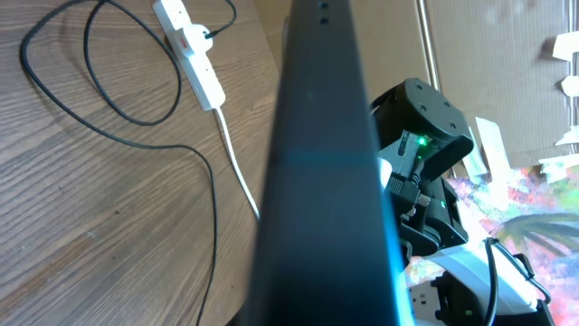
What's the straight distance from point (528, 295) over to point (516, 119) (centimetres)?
Around 65.7 centimetres.
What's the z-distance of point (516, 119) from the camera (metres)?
Depth: 0.829 metres.
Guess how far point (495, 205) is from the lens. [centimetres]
That's 96.2 centimetres.
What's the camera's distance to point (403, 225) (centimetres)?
Maybe 24.4 centimetres.
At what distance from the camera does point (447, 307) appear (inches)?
About 16.8 inches.
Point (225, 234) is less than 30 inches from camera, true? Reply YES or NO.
YES
